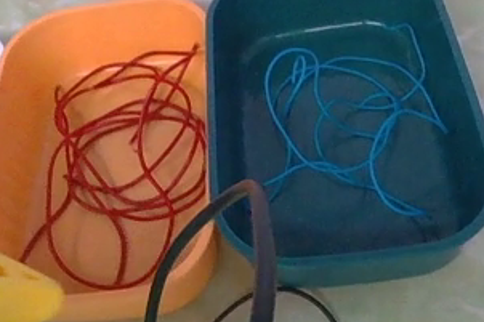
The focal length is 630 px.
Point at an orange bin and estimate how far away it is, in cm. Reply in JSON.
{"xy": [71, 42], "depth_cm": 50.4}
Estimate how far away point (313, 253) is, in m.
0.402
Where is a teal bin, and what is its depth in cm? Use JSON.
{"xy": [367, 4], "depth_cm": 48.6}
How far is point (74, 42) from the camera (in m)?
0.505
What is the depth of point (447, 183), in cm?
40.7
